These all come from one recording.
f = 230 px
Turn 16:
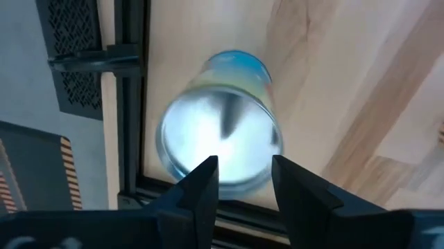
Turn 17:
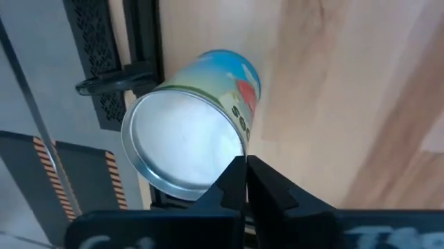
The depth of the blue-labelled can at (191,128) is 0.11 m.
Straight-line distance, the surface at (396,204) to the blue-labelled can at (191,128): 0.22 m.
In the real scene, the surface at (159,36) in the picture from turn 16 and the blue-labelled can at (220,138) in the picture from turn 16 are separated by 0.12 m, point to point.
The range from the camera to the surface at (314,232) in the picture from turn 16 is 0.07 m.
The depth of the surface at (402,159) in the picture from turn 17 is 0.19 m.
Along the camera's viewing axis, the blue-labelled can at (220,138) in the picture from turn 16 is 0.13 m out.
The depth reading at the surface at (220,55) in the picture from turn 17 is 0.16 m.
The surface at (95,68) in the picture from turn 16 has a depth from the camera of 0.17 m.
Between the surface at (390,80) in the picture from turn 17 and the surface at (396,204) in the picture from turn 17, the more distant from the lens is the surface at (396,204) in the picture from turn 17.
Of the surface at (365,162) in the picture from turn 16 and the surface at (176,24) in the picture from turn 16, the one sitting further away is the surface at (365,162) in the picture from turn 16.
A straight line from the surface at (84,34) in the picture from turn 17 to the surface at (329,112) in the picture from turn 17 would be 0.22 m long.
